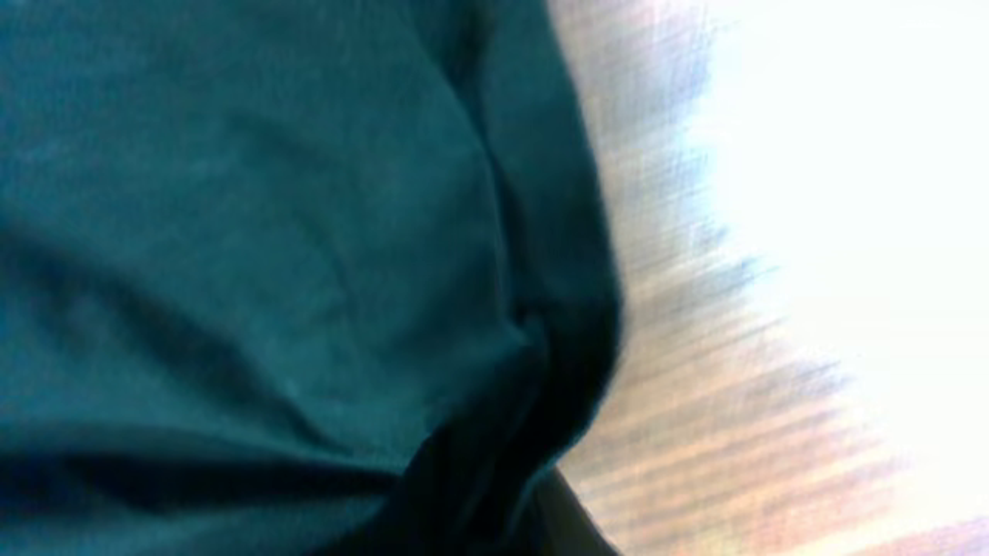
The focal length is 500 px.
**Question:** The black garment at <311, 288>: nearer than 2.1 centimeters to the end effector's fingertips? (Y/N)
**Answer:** N

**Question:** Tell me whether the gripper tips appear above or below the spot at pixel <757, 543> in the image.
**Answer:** above

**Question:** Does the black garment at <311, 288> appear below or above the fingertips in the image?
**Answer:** above

